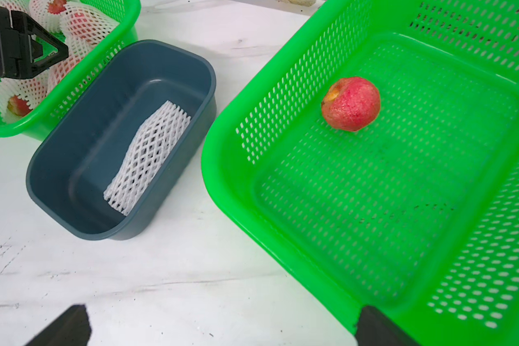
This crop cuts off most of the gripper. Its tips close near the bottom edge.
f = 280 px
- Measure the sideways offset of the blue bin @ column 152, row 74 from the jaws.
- 0.109 metres to the left
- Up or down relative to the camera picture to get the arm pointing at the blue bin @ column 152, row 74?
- up
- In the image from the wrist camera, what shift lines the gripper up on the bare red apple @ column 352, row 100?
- 0.138 metres to the right / 0.018 metres up
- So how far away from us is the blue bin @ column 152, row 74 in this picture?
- about 0.422 metres
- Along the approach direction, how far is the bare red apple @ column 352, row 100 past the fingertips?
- about 0.235 metres
